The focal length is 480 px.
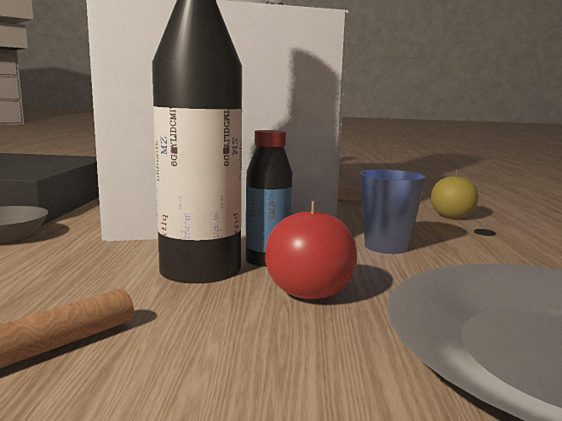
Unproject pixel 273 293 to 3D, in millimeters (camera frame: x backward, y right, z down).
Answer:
(-406, -6, 70)

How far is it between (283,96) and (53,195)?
0.314m

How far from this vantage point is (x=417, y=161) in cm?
126.0

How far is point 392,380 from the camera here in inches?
11.29

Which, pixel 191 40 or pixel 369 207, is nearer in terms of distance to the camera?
pixel 191 40

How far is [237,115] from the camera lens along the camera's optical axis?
413 mm

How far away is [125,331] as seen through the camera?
338 millimetres

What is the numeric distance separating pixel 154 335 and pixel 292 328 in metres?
0.096

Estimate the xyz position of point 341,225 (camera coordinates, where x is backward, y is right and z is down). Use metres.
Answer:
(-0.384, 0.049, 0.012)

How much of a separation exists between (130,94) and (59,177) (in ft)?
0.620

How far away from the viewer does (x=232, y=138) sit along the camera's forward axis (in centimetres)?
41.0

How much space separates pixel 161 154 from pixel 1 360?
0.637 feet

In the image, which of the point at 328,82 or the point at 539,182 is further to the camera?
the point at 539,182

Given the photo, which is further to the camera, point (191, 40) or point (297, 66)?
point (297, 66)

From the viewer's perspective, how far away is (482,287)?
1.309 ft

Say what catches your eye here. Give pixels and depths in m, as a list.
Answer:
- box (21, 182): 0.571 m
- bottle (266, 192): 0.451 m
- bowl (1, 218): 0.560 m
- cup (390, 208): 0.498 m

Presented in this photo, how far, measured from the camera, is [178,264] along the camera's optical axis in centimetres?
42.2

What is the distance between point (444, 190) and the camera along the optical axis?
2.138 feet
